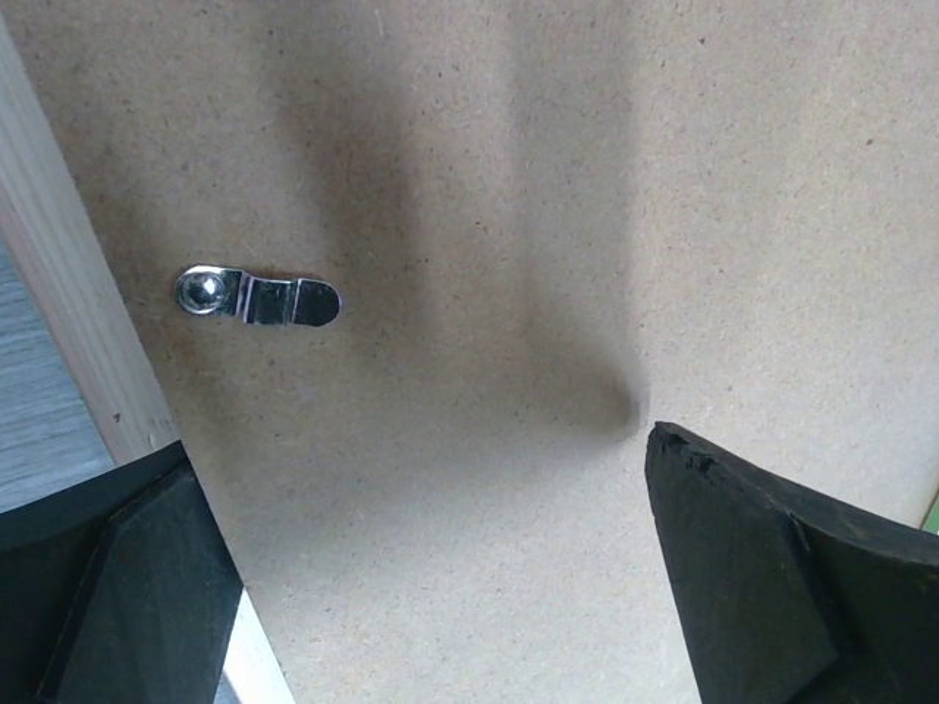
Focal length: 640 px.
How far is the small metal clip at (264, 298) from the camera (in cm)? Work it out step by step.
True span ≈ 2.8 cm
Endpoints: (177, 287), (338, 309)
Span in pixels = √((338 - 177)² + (309 - 287)²) = 162 px
Depth = focal length · true span / span in pixels = 640 · 2.8 / 162 = 11.1 cm
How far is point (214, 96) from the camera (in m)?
0.095
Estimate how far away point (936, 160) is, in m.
0.177
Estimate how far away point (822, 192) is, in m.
0.163
